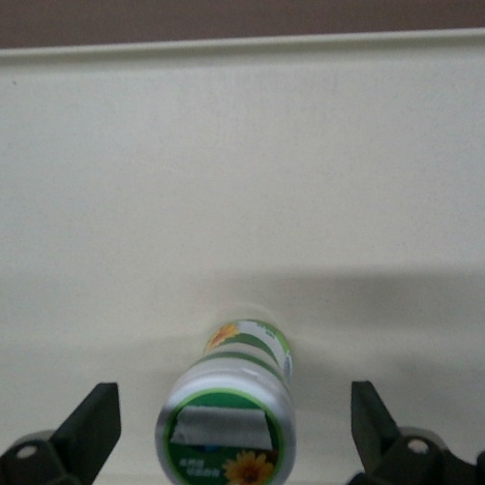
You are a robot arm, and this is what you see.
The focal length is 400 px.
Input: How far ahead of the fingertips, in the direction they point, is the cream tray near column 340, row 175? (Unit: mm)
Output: 75 mm
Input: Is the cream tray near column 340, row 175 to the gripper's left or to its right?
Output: right
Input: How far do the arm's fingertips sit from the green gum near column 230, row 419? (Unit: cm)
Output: 1.4 cm
